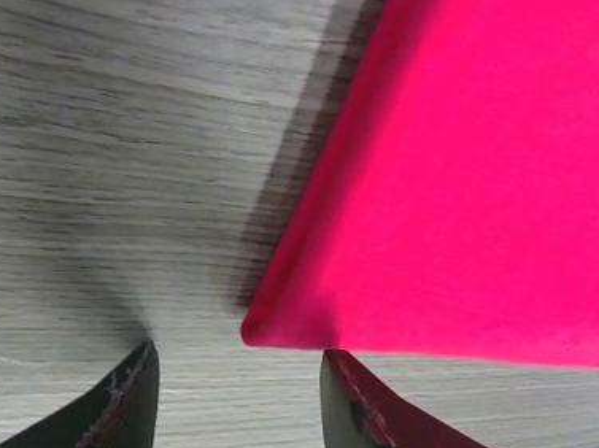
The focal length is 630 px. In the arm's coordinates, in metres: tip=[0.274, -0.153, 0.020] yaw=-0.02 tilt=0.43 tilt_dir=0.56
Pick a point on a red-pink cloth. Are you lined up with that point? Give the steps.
Red-pink cloth: pixel (536, 189)
Going straight down, the gripper lands at: (230, 333)
Gap right in the image ≈ 0.067 m
Gap up in the image ≈ 0.037 m
Image right, in the arm's axes = (cos(yaw), sin(yaw)) = (cos(-0.02), sin(-0.02)) = (1.000, -0.020)
Image up, in the arm's axes = (-sin(yaw), cos(yaw)) = (0.020, 1.000)
Move = gap right × image right + gap up × image up = 0.067 × (1.000, -0.020) + 0.037 × (0.020, 1.000) = (0.068, 0.036) m
Goal = tip + move = (0.274, -0.153) + (0.068, 0.036) = (0.342, -0.117) m
Distance to move = √(0.068² + 0.036²) = 0.077 m
Lined up (within 0.02 m)? 0.077 ≥ 0.02, so no
